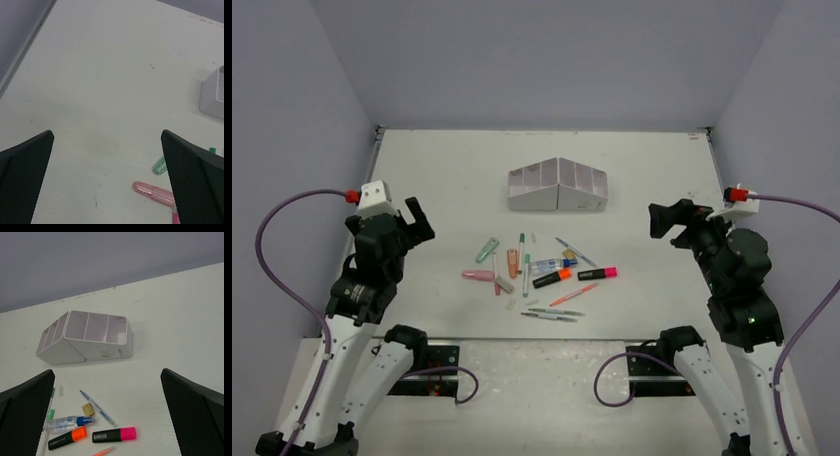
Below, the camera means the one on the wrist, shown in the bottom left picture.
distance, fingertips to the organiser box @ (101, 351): 35.3 cm.
